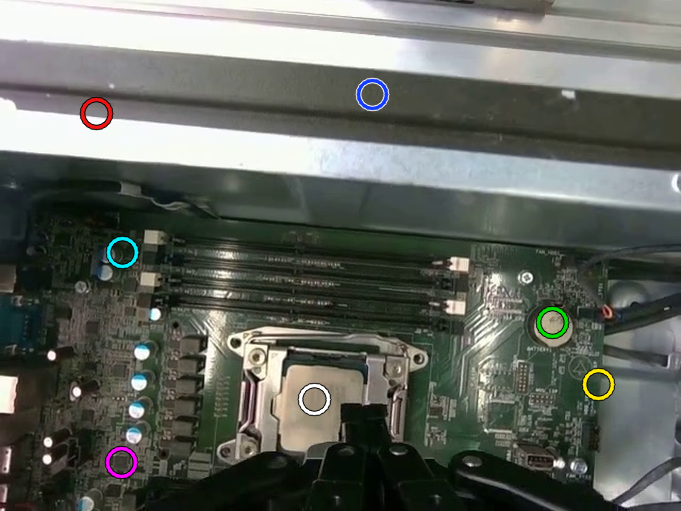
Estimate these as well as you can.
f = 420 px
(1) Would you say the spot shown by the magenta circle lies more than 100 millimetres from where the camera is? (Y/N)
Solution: Y
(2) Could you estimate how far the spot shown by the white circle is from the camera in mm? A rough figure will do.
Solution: 208 millimetres
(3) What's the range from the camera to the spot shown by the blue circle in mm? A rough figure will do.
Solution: 69 millimetres
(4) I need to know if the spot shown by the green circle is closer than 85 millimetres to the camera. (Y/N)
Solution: N
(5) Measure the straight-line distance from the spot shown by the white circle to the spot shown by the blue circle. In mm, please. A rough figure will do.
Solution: 170 millimetres
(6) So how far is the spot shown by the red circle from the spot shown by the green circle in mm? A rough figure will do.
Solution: 214 millimetres
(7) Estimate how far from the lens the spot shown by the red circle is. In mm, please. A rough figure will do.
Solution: 69 millimetres
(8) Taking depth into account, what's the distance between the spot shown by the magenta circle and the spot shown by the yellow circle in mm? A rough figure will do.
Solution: 249 millimetres
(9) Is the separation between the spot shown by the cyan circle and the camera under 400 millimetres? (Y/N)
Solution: Y
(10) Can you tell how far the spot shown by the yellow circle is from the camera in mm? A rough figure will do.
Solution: 218 millimetres
